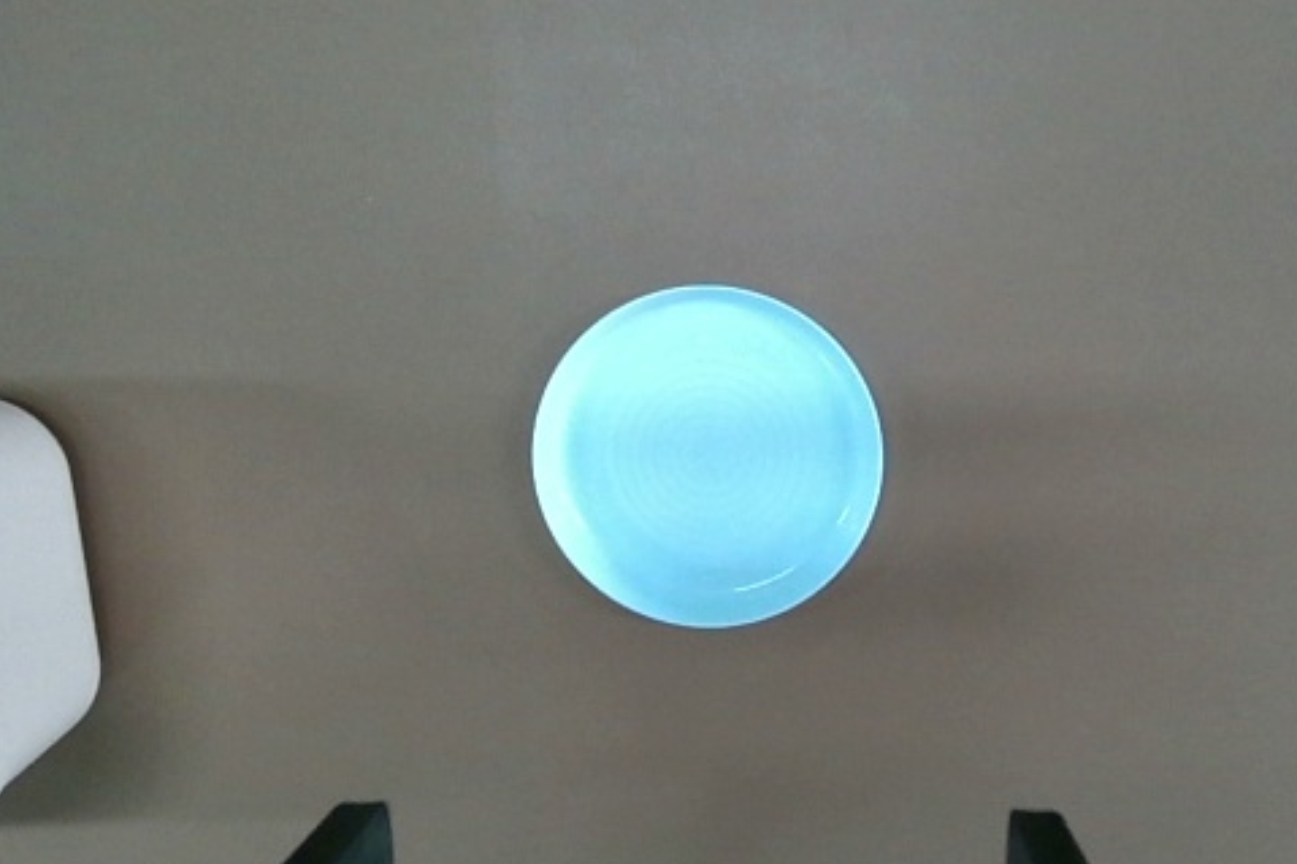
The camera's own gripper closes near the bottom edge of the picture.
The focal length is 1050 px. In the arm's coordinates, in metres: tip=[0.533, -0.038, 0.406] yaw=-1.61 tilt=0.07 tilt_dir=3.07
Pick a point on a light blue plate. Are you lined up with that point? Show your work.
Light blue plate: at (708, 456)
Where the gripper would land: (753, 429)
Offset right in the picture ≈ -0.024 m
Offset up in the picture ≈ -0.014 m
Picture right, in the arm's axes = (cos(yaw), sin(yaw)) = (cos(-1.61), sin(-1.61)) = (-0.039, -0.999)
Picture up, in the arm's axes = (-sin(yaw), cos(yaw)) = (0.999, -0.039)
Move = offset right * picture right + offset up * picture up = -0.024 * (-0.039, -0.999) + (-0.014) * (0.999, -0.039) = (-0.013, 0.025) m
Target = tip + move = (0.533, -0.038) + (-0.013, 0.025) = (0.520, -0.013) m
Distance to move = sqrt((-0.013)^2 + 0.025^2) = 0.028 m
Lined up (within 0.02 m)? 0.028 >= 0.02, so no
